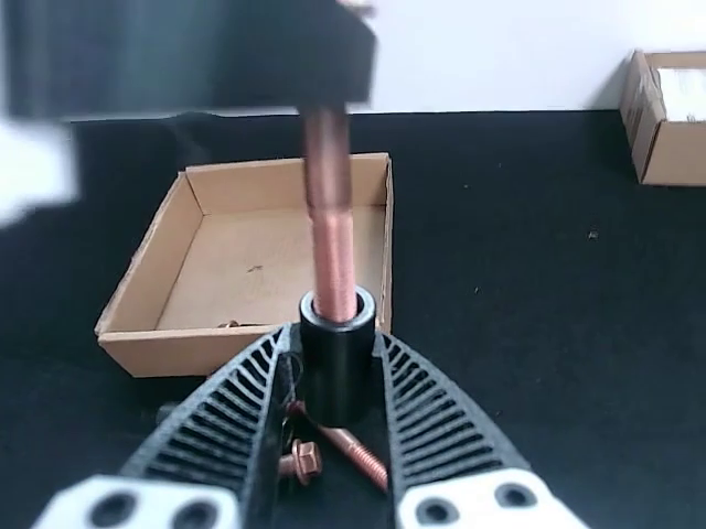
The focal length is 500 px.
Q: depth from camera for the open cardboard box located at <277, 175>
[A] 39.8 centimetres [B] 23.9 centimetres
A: [A]
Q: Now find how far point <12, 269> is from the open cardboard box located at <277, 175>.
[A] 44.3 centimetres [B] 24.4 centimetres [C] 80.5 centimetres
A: [B]
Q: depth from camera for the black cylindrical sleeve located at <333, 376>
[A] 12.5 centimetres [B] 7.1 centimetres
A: [A]
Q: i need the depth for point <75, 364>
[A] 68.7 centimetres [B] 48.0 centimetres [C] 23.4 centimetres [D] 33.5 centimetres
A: [D]
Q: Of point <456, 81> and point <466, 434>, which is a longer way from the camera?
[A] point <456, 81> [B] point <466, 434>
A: [A]
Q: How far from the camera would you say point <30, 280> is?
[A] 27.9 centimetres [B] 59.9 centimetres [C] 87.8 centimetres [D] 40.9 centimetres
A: [D]
